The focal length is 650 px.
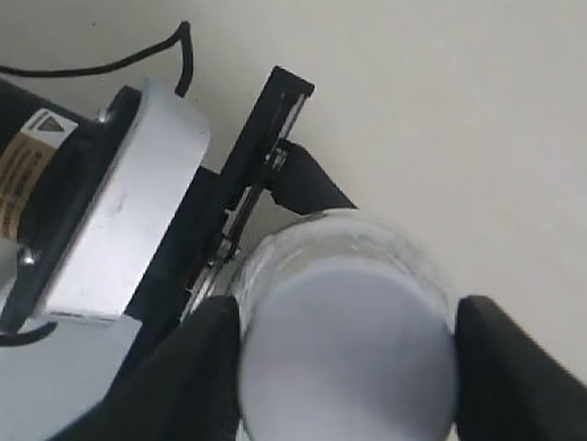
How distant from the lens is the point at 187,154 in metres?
0.189

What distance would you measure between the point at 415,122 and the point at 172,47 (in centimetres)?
14.6

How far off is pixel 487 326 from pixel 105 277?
12.1cm

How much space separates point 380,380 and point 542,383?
0.021 meters

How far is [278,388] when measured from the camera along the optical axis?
87 millimetres

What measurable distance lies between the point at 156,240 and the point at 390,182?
0.623 ft

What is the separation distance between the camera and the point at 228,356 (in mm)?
105

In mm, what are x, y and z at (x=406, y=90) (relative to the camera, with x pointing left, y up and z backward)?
(-64, 73, -362)

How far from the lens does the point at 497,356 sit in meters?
0.089

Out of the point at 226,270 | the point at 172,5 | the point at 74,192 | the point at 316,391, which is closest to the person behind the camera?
the point at 316,391

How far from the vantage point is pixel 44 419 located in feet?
1.129

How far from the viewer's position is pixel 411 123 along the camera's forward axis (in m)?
0.359

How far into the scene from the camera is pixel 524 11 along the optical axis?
0.365 m

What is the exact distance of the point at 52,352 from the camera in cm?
34.9

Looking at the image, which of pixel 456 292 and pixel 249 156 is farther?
pixel 456 292

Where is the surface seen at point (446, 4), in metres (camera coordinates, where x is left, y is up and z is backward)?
(-0.089, 0.126, -0.369)

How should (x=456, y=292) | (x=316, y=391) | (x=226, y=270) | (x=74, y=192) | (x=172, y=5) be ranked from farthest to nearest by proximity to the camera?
(x=172, y=5)
(x=456, y=292)
(x=226, y=270)
(x=74, y=192)
(x=316, y=391)

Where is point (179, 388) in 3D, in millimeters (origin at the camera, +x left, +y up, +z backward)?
(14, -21, -85)

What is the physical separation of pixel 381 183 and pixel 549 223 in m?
0.093

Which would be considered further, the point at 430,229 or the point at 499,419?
the point at 430,229

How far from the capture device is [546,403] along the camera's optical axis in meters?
0.078

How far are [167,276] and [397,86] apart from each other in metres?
0.185

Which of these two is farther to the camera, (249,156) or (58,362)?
(58,362)
